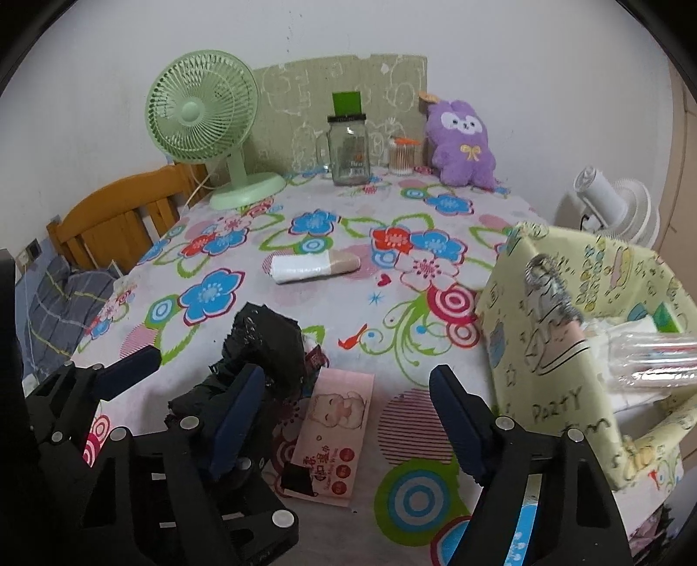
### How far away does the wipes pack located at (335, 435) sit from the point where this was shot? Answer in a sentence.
The distance between the lens and the wipes pack located at (335, 435) is 15 centimeters.

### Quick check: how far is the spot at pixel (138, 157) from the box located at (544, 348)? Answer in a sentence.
The 3D distance between the spot at pixel (138, 157) and the box located at (544, 348) comes to 92 centimeters.

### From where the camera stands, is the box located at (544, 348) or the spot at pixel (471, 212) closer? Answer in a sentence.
Between the box located at (544, 348) and the spot at pixel (471, 212), the lens is nearest to the box located at (544, 348).

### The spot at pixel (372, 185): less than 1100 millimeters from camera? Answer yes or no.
yes

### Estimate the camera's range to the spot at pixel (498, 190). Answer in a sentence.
Looking through the camera, the spot at pixel (498, 190) is about 45 centimeters away.

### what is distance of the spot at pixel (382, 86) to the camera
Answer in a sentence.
Measured from the camera, the spot at pixel (382, 86) is 45 centimeters away.

